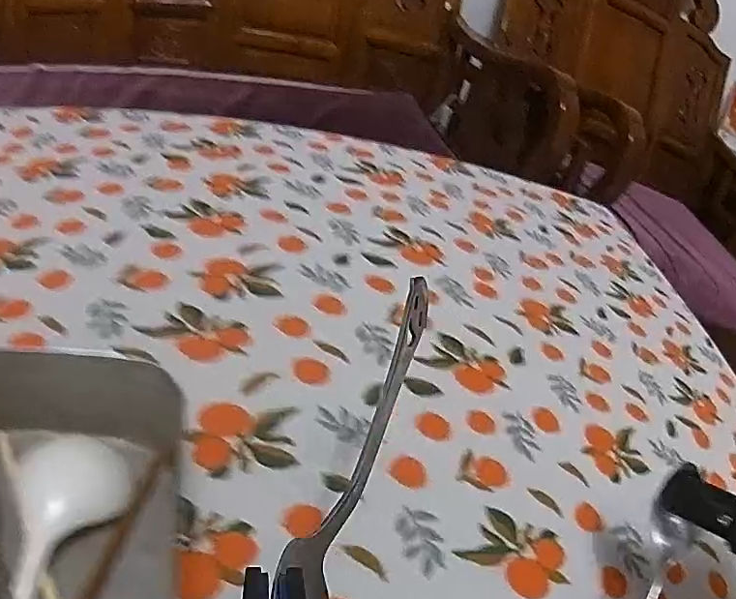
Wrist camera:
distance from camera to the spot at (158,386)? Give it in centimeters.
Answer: 23.8cm
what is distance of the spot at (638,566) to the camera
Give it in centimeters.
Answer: 30.0cm
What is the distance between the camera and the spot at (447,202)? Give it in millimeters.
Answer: 604mm
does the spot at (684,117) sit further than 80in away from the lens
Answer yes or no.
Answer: No
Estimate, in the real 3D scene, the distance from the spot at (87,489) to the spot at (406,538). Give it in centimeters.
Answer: 15.1cm
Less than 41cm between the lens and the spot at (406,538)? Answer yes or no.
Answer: Yes
